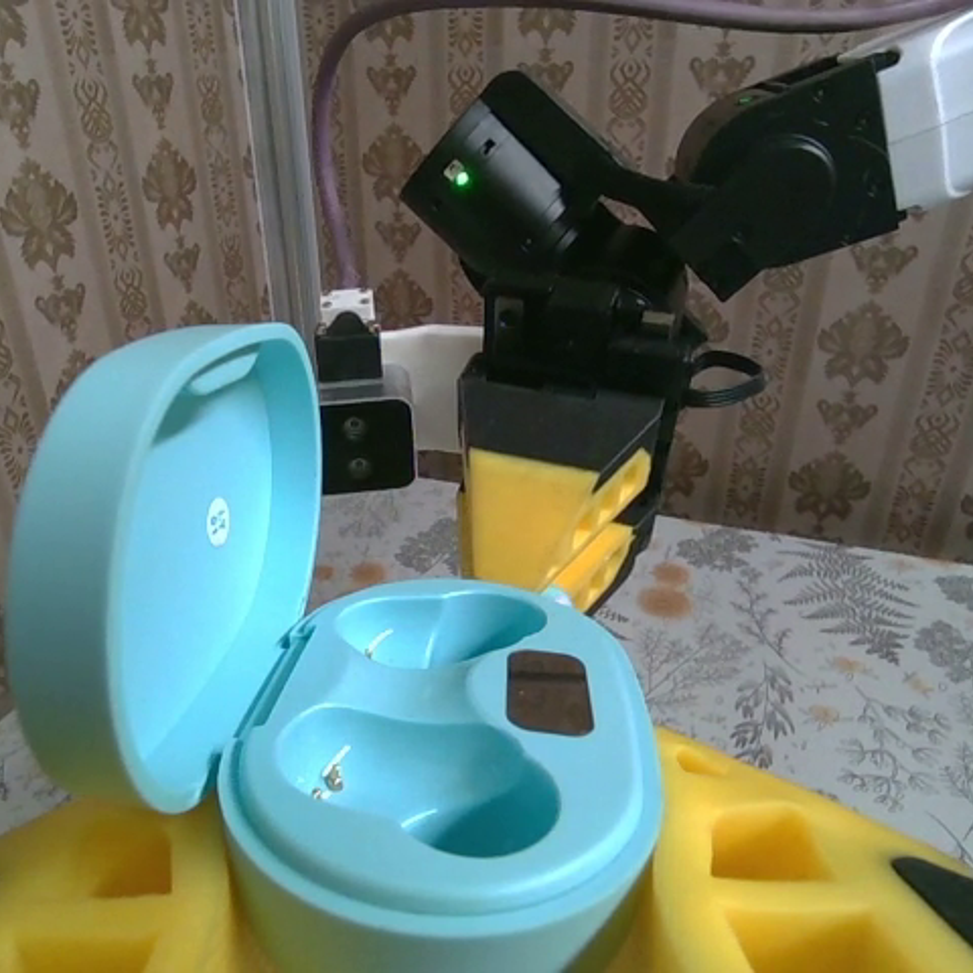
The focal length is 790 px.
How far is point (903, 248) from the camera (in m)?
0.614
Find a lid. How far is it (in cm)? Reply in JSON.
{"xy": [167, 517], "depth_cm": 7.7}
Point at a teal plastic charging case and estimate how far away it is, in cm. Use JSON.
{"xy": [424, 751], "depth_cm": 7.4}
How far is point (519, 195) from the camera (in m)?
0.291
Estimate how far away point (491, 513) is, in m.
0.204
